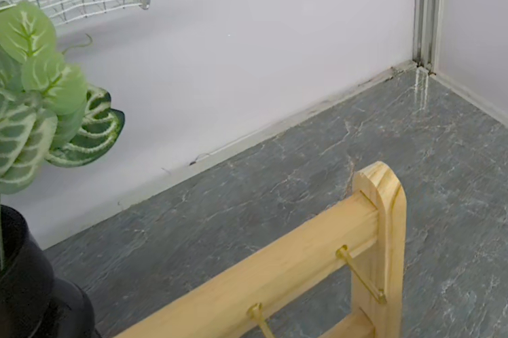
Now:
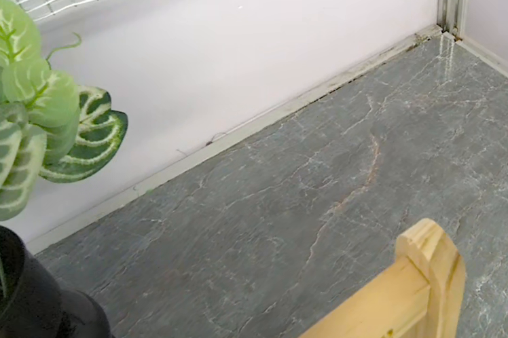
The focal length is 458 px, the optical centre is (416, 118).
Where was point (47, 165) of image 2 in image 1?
[53, 149]
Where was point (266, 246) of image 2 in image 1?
[244, 253]
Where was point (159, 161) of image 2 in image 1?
[145, 178]
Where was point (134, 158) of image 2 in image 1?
[121, 173]
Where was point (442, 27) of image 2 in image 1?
[417, 62]
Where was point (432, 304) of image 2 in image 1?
[379, 229]
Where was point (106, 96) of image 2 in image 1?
[107, 96]
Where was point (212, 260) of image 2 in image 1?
[192, 266]
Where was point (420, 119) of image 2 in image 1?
[394, 141]
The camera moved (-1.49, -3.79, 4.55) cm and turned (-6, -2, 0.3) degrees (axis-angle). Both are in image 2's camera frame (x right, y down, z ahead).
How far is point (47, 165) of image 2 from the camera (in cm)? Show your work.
Same point in image 1: (53, 149)
Lens distortion: small
With the camera's turn undone = (53, 149) rotated by (6, 2, -0.3) degrees = (79, 103)
Shift in y = 103 − 165 = -62 px
Pixels from centre = 103 − 118 = -15 px
Depth = (focal length × move down − pixels from centre × move ahead) ÷ shift = (458 × (-3.79) − (-15) × 4.55) ÷ (-62) = (-1735.82 − (-68.25)) ÷ (-62) = -1667.57 ÷ (-62) = 26.9 cm
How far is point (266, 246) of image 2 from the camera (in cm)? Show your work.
Same point in image 1: (244, 253)
Lens distortion: small, but non-square pixels can throw off triangulation
Depth ≈ 47.8 cm
